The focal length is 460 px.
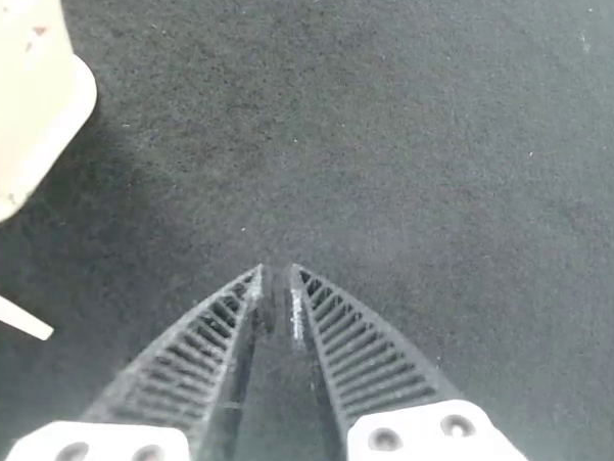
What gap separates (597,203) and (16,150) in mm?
242

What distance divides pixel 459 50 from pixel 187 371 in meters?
0.205

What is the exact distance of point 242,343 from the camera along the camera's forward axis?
107 mm

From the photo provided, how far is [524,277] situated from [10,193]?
0.195 m

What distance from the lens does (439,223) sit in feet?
0.642

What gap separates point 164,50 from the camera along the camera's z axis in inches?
7.13

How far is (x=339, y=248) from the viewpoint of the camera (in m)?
0.179

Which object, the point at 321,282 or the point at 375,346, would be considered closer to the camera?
the point at 375,346

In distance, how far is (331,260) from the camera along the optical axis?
176 mm

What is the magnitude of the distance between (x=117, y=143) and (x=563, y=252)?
0.193 metres

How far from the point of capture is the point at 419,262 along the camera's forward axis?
187 millimetres

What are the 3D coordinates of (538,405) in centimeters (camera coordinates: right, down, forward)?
(9.1, 6.9, 18.5)

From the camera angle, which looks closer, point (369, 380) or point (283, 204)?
point (369, 380)

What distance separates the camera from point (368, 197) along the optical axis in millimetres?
189

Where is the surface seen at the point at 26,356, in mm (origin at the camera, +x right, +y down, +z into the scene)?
(-83, 37, 139)

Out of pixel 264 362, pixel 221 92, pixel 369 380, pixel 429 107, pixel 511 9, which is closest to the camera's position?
pixel 369 380

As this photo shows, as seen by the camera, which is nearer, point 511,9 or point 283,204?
point 283,204

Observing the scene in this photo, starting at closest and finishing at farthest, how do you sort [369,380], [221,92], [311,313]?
[369,380] → [311,313] → [221,92]

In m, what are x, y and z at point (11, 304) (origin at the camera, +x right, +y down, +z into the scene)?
(-0.089, 0.022, 0.141)

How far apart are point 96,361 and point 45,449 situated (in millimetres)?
76

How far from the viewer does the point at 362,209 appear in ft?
0.612

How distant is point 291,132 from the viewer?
18.7 centimetres

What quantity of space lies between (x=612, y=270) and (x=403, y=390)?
0.586ft
